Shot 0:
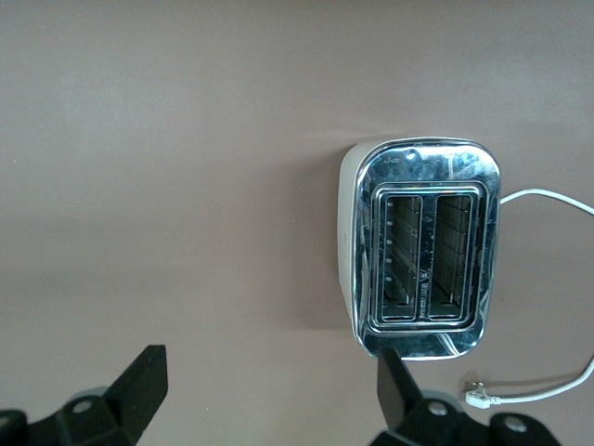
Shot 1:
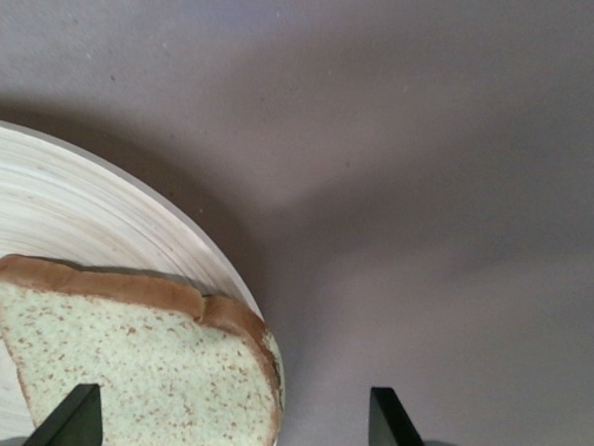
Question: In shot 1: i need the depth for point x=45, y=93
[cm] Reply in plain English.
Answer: Roughly 20.3 cm.

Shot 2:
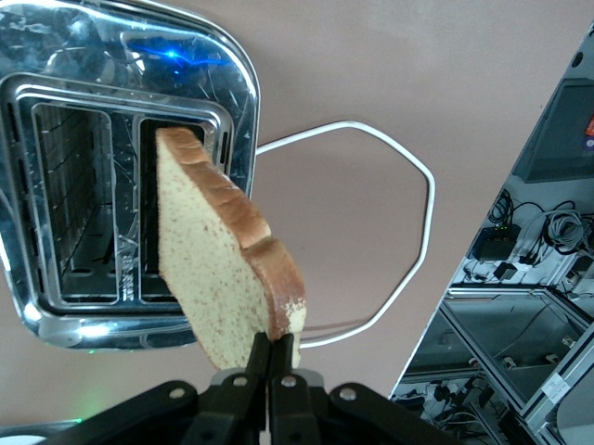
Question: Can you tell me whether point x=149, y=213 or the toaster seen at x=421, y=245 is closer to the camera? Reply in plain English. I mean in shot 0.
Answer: The toaster seen at x=421, y=245 is the nearer one.

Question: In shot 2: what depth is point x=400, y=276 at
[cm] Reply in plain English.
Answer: Estimated at 57.9 cm.

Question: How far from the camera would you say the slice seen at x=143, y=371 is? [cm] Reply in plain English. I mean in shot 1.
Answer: The camera is 20.7 cm from the slice seen at x=143, y=371.

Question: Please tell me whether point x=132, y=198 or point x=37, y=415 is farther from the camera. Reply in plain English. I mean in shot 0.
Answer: Point x=37, y=415 is the farther one.

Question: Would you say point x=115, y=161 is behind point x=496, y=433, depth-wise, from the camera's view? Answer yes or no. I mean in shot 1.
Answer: No.

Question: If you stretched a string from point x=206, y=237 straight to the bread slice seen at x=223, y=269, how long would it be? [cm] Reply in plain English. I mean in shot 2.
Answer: They're about 1.9 cm apart.

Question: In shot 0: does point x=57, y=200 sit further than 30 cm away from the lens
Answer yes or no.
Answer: Yes.

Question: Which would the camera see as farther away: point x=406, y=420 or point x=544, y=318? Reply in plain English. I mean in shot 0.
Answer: Point x=544, y=318 is further away.

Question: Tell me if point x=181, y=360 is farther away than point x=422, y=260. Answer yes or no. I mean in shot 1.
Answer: No.

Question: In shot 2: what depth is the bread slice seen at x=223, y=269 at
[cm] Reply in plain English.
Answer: Looks like 17.0 cm.

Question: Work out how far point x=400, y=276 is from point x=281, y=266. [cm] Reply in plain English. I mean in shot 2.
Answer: That's roughly 46.5 cm.

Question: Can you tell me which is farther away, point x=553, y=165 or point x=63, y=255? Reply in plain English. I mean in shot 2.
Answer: Point x=553, y=165.

